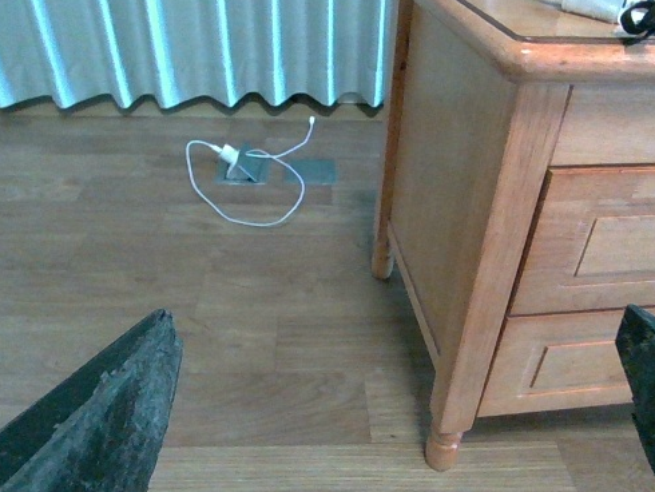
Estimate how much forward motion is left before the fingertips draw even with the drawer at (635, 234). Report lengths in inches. About 12 inches
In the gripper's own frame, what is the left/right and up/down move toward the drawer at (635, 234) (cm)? 24 centimeters to the right, then 16 centimeters down
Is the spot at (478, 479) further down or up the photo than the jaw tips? Down
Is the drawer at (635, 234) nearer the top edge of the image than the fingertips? Yes
